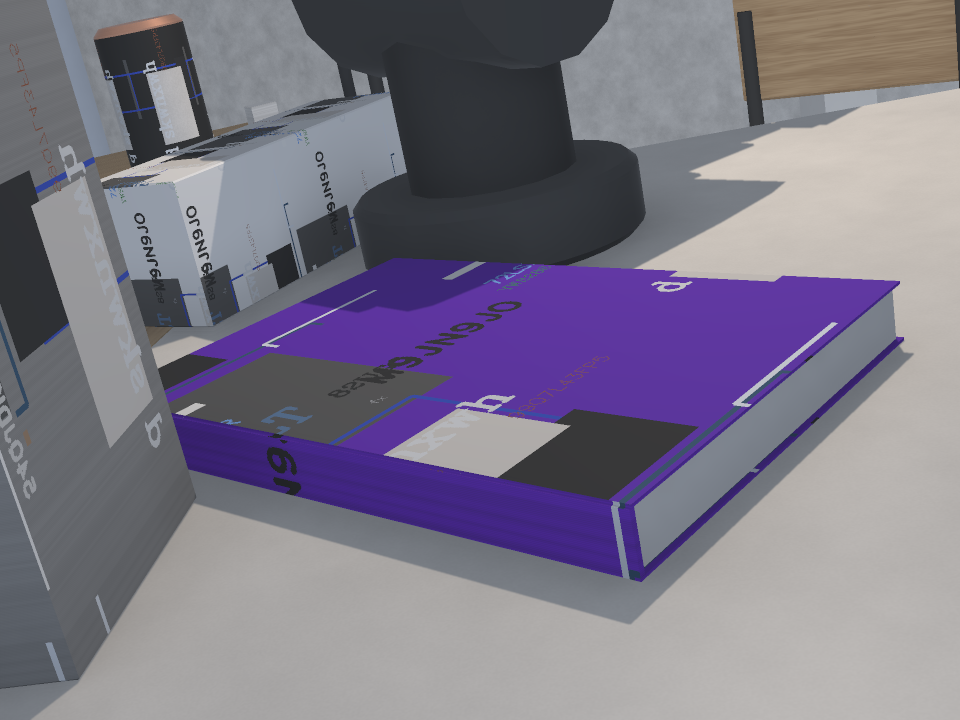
Taking depth into account, what's the distance between the box @ [250, 207] and the book @ [531, 397]?
A. 49.4 centimeters
B. 27.3 centimeters
C. 15.1 centimeters
Answer: B. 27.3 centimeters
What's the distance to the box @ [250, 207] from the camera position?
A. 58.0 centimeters
B. 40.6 centimeters
C. 118.7 centimeters
D. 83.0 centimeters
Answer: A. 58.0 centimeters
please estimate depth for the spot at [194, 115]
A. 72.1 centimeters
B. 126.2 centimeters
C. 220.9 centimeters
Answer: A. 72.1 centimeters
Quick check: how far is the spot at [753, 21] from the spot at [201, 162]?
A. 315.1 centimeters
B. 109.6 centimeters
C. 185.8 centimeters
D. 64.6 centimeters
Answer: C. 185.8 centimeters
how far the spot at [0, 670] from the spot at [395, 444]
A. 11.6 centimeters
B. 6.8 centimeters
Answer: A. 11.6 centimeters
What depth would a depth sensor at the camera report for the spot at [201, 162]?
A. 57.5 centimeters
B. 109.6 centimeters
Answer: A. 57.5 centimeters
